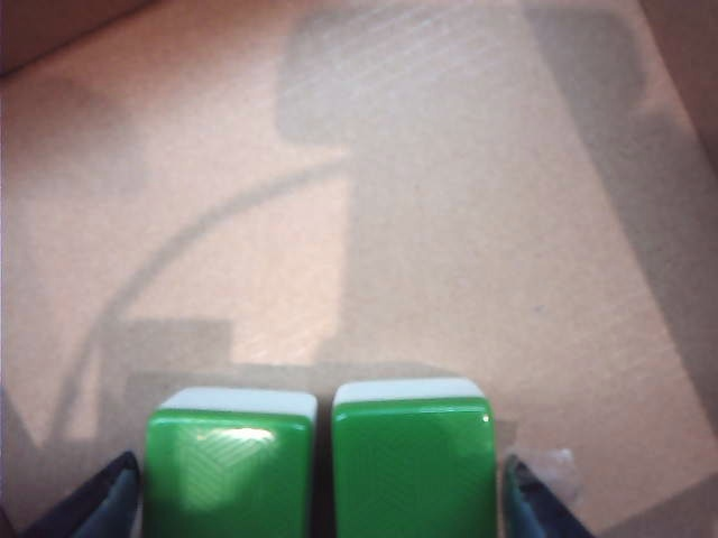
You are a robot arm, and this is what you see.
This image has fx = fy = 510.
the point at (436, 109) z distance from camera:
11.8cm
straight-line distance the point at (108, 132) to the point at (168, 285):
3.8cm
point-to-point distance the point at (606, 346)–the point at (194, 508):
9.6cm
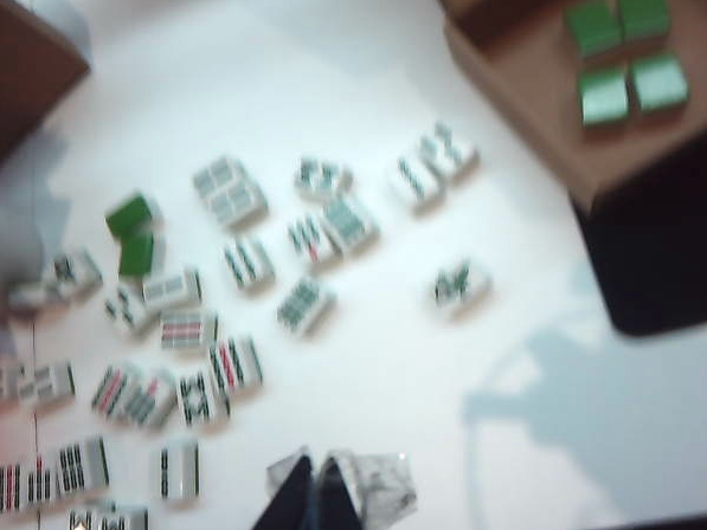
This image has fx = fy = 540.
the point at (200, 518) z distance from camera:
44.6cm
straight-line distance the point at (604, 472) to the point at (237, 374):
28.2cm
point-to-point distance the point at (344, 226)–the point at (200, 518):
26.7cm
